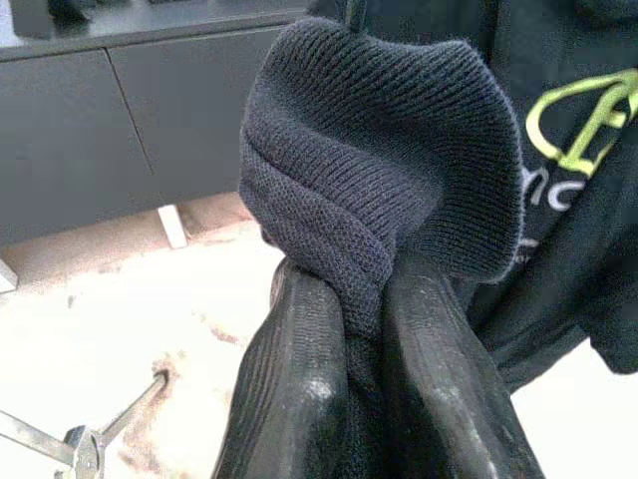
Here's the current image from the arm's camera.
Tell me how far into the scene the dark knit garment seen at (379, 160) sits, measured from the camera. 8.1 cm.
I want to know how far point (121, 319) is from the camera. 79.4 cm.
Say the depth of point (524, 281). 30.8 cm.
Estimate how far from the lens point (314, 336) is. 6.0 cm.
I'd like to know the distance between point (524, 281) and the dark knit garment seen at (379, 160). 27.4 cm.
